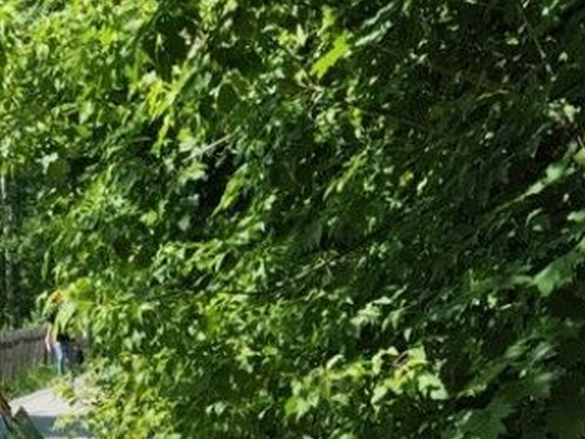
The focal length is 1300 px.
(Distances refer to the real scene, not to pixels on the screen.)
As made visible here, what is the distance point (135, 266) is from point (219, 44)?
1545 millimetres

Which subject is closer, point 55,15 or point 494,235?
point 494,235

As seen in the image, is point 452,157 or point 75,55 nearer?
point 452,157

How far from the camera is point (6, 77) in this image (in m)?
4.38

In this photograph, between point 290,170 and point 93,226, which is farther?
point 93,226

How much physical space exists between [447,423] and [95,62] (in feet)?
5.33

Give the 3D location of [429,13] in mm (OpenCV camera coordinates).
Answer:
(386, -588, 3786)

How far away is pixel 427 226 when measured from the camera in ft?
11.1

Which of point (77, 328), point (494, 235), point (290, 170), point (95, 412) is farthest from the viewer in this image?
point (95, 412)

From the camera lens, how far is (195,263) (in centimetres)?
458

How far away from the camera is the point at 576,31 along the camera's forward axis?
328 centimetres

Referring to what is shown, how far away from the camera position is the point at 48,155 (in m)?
5.52

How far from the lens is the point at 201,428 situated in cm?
431

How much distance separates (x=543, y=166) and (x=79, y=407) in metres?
5.47

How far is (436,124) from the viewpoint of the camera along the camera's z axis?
3636 mm

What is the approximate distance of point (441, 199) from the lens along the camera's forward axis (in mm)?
3407

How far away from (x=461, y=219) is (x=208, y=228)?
1.76m

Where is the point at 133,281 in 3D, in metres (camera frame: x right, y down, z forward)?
(-0.58, 0.23, 4.73)

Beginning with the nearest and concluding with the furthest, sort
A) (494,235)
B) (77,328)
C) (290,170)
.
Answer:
(494,235)
(290,170)
(77,328)

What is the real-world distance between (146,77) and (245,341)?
3.08ft

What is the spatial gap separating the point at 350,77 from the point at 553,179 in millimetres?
1005

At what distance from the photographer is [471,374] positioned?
324cm

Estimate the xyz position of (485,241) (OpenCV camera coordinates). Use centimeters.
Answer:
(46, 5, 319)
